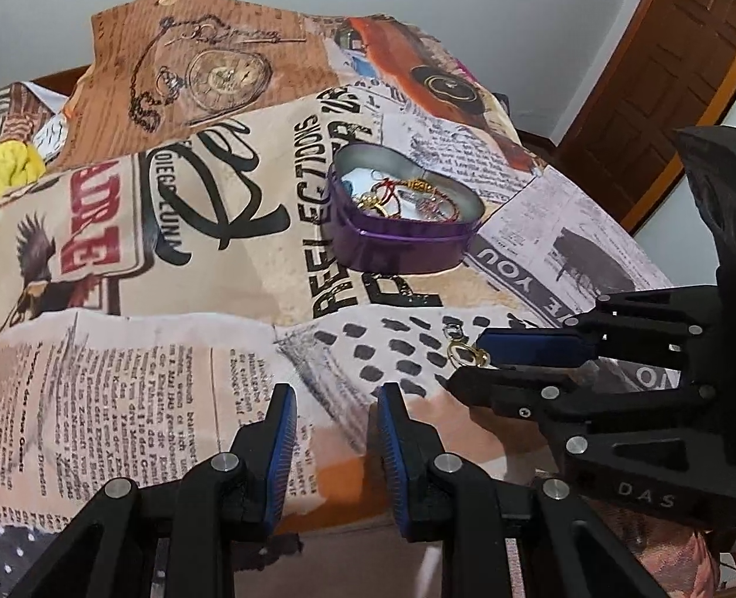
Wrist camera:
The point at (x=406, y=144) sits 12.1 inches from the camera.
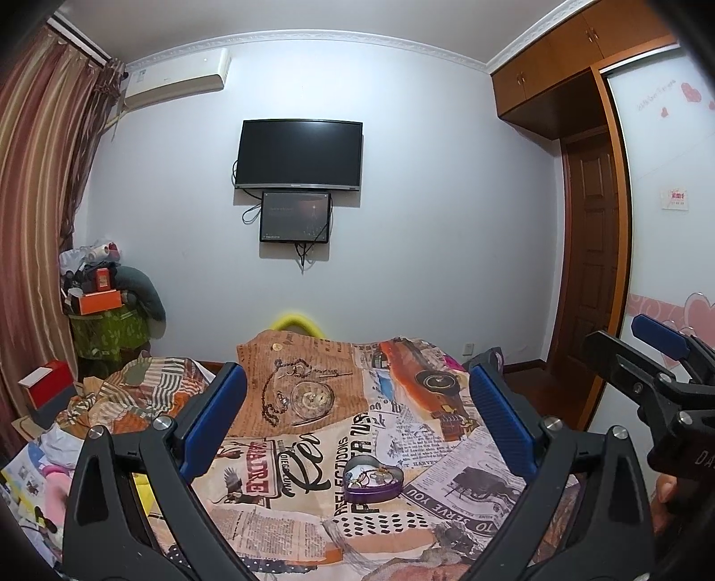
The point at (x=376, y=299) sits 67.1 inches from the camera.
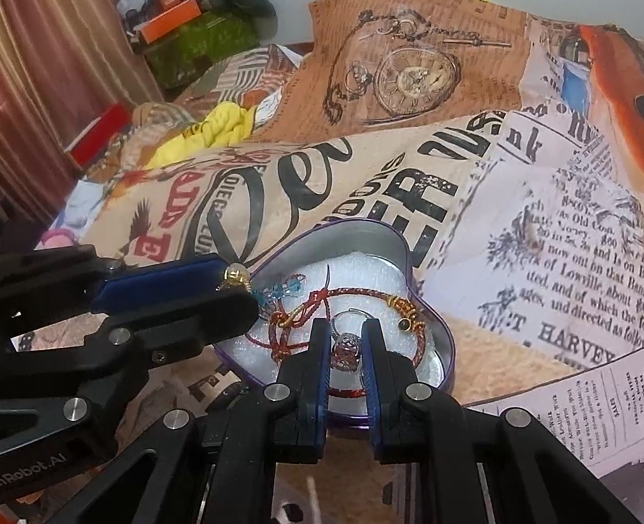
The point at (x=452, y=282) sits 6.4 inches from the camera.
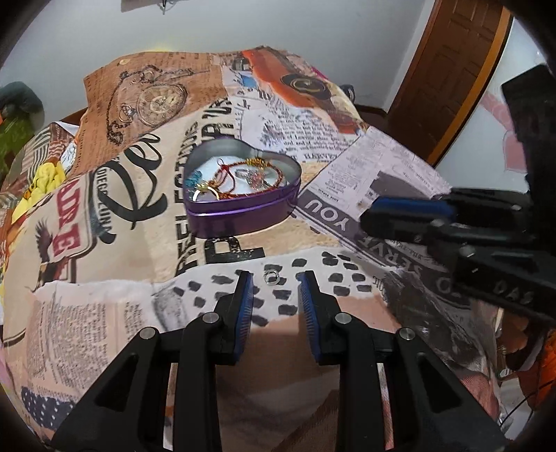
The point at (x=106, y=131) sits 13.4 inches from the camera.
